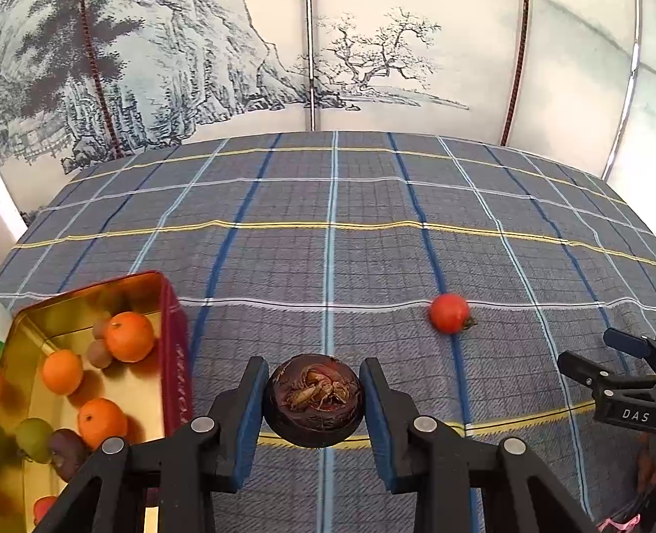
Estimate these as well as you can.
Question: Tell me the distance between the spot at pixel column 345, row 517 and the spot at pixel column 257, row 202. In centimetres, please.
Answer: ~33.6 cm

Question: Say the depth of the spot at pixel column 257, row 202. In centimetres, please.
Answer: ~36.6 cm

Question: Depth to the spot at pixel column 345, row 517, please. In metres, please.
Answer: ~0.134 m

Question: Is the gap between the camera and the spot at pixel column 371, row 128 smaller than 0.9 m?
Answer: Yes

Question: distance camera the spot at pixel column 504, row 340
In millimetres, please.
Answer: ~224 mm

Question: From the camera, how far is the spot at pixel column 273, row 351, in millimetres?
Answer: ~218 mm

